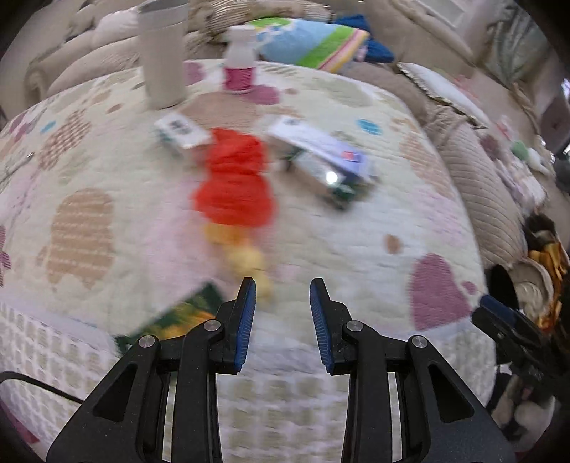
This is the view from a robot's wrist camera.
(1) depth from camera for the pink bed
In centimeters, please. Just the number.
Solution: not in this picture
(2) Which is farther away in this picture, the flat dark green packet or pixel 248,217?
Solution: pixel 248,217
